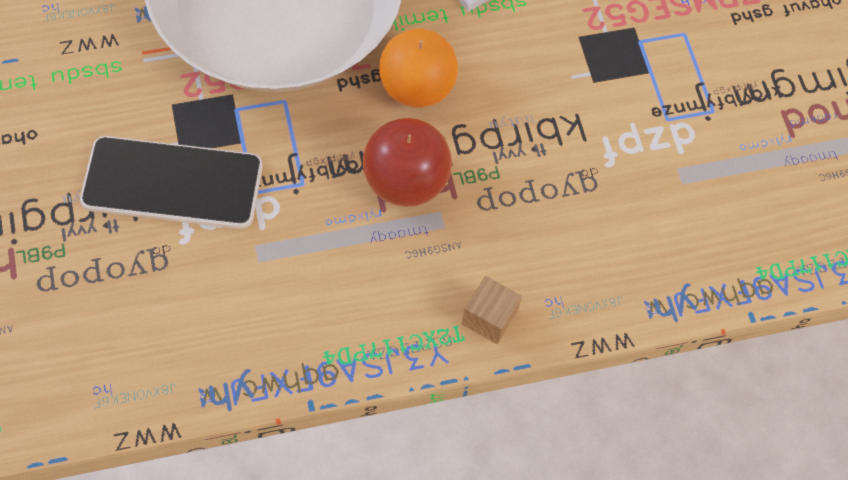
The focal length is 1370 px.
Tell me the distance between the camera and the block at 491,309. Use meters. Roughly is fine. About 1.1 m
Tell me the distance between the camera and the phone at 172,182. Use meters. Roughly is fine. About 1.2 m
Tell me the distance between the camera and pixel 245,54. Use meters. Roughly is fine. About 1.3 m
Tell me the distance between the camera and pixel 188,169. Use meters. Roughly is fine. About 1.2 m
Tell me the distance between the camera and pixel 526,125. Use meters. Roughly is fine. About 1.3 m
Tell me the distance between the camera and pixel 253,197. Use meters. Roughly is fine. About 1.2 m
